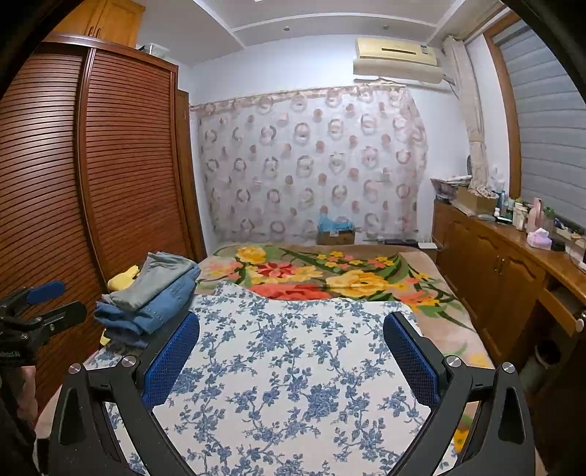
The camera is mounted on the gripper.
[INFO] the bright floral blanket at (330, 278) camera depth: 113 centimeters
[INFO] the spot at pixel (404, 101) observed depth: 158 centimeters
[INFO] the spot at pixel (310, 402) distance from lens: 28 centimeters
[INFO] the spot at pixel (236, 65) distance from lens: 177 centimeters
